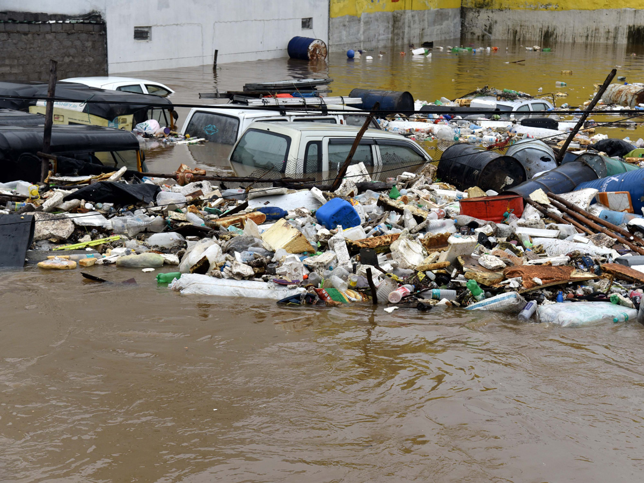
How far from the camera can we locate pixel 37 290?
615 centimetres

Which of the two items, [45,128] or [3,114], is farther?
[3,114]

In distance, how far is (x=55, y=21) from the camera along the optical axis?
70.0ft

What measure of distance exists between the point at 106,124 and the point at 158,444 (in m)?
9.61

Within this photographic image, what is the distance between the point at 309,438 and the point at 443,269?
329 cm

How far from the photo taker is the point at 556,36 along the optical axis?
153ft

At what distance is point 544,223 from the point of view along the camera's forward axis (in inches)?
344

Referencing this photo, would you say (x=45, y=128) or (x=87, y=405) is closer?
(x=87, y=405)

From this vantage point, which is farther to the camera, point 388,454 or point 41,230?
point 41,230

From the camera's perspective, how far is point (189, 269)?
6.89 metres

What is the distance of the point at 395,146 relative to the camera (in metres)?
10.2

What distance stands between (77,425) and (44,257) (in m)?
3.53

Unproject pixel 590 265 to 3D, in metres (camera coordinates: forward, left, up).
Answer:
(7.24, -3.02, -0.27)

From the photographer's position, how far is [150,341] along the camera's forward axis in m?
5.27

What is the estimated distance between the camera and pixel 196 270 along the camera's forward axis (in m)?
6.85

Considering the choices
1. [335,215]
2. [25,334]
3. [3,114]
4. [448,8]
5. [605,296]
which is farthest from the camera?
[448,8]

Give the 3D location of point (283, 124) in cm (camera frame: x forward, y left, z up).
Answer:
(949, 57, 173)

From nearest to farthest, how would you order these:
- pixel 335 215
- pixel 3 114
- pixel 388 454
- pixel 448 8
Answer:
pixel 388 454
pixel 335 215
pixel 3 114
pixel 448 8

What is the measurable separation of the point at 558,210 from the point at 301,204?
3.69 metres

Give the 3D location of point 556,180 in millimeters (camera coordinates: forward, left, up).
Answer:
(10227, -3718, 975)

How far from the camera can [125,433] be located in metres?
4.06

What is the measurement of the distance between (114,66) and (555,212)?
1959cm

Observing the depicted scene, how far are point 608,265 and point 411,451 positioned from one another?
4123 millimetres
